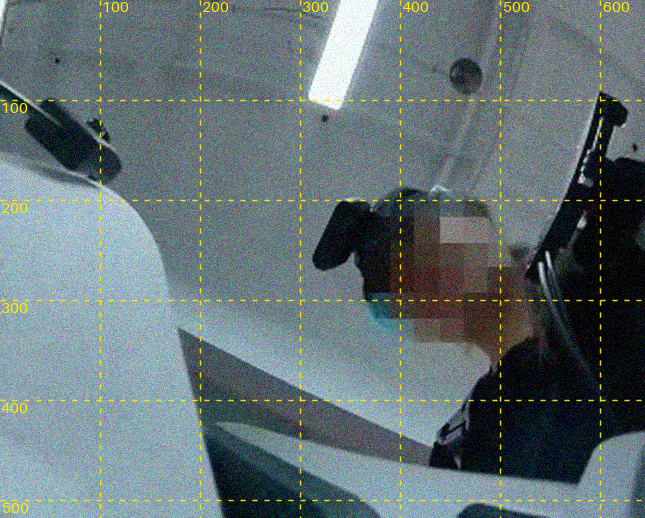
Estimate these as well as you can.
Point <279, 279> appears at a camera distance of 263 cm.
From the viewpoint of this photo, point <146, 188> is 247 cm away.
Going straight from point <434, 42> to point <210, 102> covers 183 cm.
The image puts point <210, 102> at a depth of 230 cm.
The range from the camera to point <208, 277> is 252 cm.
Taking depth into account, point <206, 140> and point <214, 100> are 35 cm apart.
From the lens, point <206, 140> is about 239 cm away.
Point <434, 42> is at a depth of 209 cm.
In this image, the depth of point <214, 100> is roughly 230 cm.
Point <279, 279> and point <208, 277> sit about 64 cm from each other.
